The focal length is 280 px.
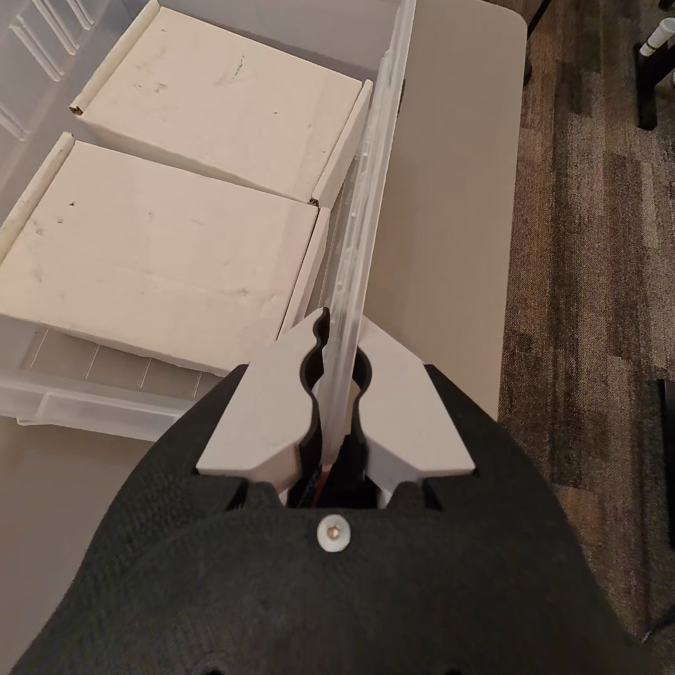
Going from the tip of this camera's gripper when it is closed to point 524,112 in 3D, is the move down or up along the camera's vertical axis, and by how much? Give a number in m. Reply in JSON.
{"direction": "up", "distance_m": 1.032}

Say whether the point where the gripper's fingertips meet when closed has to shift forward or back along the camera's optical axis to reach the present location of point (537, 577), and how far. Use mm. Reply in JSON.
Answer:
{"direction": "back", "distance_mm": 108}

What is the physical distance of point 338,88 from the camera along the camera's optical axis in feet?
0.615

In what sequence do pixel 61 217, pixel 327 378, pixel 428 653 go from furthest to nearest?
pixel 61 217 → pixel 327 378 → pixel 428 653

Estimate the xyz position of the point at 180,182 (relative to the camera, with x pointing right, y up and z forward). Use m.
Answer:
(-0.090, 0.089, 0.162)

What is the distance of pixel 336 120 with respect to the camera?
18.3 cm

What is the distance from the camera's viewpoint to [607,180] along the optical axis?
4.179 feet

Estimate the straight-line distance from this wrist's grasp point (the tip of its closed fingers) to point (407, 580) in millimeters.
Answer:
121

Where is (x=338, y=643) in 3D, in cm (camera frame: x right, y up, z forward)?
(0.0, -4.1, 3.8)

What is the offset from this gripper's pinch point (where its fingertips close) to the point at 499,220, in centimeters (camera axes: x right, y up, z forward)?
(14.1, 8.7, 9.5)

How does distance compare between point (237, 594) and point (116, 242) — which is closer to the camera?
point (237, 594)

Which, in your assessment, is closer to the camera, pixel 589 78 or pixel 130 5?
pixel 130 5

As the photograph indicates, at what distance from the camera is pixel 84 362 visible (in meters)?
0.182

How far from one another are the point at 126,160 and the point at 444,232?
0.225m

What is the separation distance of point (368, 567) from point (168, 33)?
0.960 ft

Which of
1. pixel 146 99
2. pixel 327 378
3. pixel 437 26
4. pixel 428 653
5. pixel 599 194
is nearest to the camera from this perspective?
pixel 428 653

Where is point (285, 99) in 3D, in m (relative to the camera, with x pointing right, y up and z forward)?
(-0.033, 0.153, 0.182)

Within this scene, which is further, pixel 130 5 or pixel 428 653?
pixel 130 5

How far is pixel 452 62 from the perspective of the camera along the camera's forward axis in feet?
0.941

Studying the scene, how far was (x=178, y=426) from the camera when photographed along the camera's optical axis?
2.87 inches

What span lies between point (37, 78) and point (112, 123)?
0.092m

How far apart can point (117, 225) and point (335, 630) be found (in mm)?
192

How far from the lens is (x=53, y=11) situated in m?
0.187

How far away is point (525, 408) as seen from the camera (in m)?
0.982

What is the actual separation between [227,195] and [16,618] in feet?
0.848

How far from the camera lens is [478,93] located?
280 millimetres

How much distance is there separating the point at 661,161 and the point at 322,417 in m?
2.147
